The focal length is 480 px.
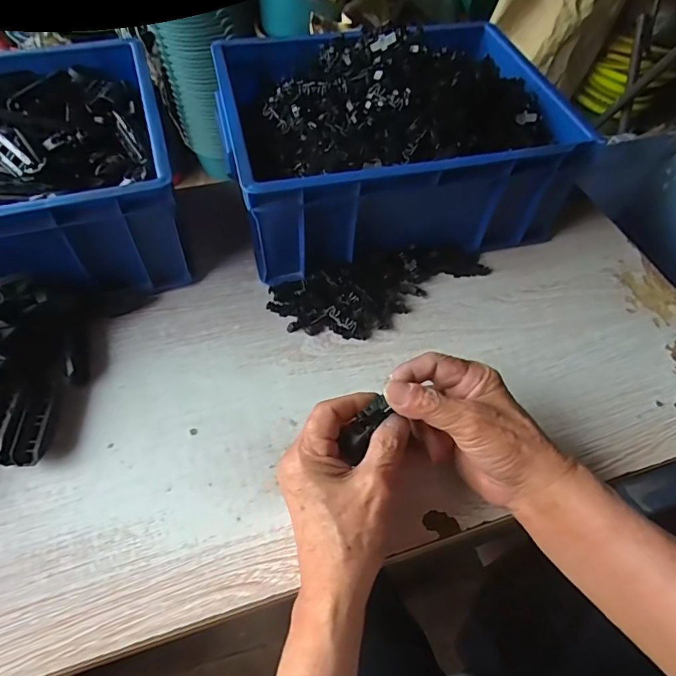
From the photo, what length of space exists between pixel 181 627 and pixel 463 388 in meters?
0.253

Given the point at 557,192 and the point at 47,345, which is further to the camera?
the point at 557,192

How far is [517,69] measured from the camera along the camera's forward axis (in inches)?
20.74

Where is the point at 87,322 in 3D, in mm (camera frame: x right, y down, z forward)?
(-234, -15, 444)

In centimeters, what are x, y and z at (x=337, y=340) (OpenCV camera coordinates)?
(0.0, 0.2, 45.6)

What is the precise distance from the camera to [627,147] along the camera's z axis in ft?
2.399

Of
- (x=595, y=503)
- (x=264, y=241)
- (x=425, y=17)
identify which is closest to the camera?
(x=595, y=503)

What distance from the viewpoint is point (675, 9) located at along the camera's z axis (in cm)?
134.9

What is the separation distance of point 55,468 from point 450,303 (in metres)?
0.382

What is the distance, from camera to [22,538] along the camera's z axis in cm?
34.5

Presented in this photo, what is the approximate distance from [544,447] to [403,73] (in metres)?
0.348

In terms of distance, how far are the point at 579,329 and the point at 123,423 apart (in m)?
0.433

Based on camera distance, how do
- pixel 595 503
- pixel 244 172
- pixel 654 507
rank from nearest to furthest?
pixel 595 503 → pixel 244 172 → pixel 654 507

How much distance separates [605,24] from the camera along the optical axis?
4.568 feet

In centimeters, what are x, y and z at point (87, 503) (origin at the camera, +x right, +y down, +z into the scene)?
(-19.0, 12.6, 36.1)

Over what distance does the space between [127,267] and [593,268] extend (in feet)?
1.584

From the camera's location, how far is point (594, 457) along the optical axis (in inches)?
15.67

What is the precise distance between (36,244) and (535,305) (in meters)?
0.467

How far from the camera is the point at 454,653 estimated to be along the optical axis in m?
0.928

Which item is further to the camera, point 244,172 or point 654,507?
point 654,507

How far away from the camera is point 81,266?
1.378 feet

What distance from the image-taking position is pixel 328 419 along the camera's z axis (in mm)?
323

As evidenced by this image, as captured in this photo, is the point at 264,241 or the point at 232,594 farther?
the point at 264,241
